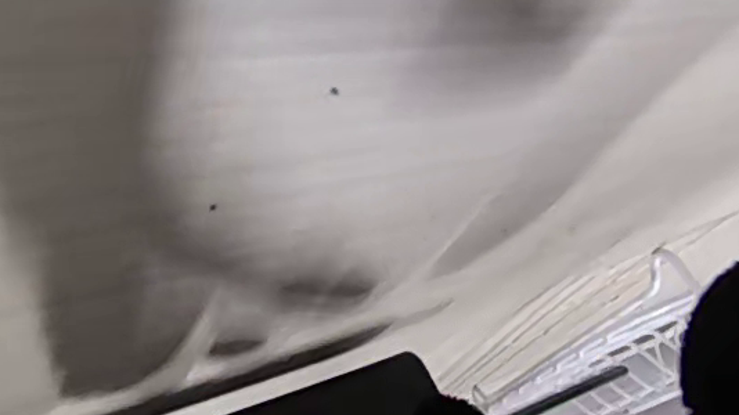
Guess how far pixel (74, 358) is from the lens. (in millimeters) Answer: 133mm
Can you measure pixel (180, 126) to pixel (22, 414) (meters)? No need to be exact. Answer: 0.09m
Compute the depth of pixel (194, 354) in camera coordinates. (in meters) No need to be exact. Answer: 0.16m
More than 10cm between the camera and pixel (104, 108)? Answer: Nope
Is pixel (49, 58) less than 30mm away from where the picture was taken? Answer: Nope
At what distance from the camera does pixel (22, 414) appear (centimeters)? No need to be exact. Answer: 15cm
